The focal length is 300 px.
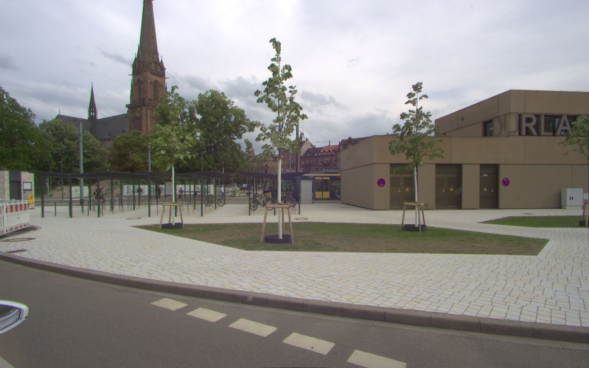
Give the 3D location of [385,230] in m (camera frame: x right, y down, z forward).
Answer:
(3.78, 1.65, 12.60)

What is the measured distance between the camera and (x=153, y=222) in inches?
599

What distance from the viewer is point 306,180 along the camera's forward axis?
27030 millimetres

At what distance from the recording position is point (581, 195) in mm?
19429

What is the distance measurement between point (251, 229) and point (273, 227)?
1.13 meters

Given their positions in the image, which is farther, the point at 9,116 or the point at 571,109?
the point at 9,116

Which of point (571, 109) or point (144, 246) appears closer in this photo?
point (144, 246)

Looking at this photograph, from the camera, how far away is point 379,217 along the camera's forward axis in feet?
53.0

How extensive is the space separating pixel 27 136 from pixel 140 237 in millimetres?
67162

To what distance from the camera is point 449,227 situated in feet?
42.2

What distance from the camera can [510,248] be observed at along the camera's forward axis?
815 centimetres

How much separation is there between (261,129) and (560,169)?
21460mm

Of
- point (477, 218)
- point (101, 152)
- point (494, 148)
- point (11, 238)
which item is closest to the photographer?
point (11, 238)

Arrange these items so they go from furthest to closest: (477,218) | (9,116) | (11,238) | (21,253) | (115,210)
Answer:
1. (9,116)
2. (115,210)
3. (477,218)
4. (11,238)
5. (21,253)

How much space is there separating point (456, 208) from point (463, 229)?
8.55m

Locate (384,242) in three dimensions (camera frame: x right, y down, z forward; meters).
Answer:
(2.78, 1.59, 9.35)

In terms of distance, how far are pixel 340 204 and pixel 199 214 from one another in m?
12.9

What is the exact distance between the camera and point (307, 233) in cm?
1216

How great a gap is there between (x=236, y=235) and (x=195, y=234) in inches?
60.3

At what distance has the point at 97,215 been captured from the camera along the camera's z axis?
57.7 feet

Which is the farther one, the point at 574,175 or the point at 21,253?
the point at 574,175

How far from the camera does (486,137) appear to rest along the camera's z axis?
765 inches

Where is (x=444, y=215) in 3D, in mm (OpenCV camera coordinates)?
(8286, 1373, 16728)
